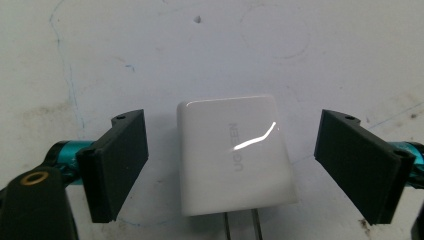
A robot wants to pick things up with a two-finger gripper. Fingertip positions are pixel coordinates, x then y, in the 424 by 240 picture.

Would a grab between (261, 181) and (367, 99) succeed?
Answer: No

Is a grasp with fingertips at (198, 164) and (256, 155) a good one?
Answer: No

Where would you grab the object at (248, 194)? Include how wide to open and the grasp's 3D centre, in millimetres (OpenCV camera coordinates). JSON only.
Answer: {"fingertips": [[157, 166], [293, 152]], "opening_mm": 67, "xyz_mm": [8, 20, 107]}

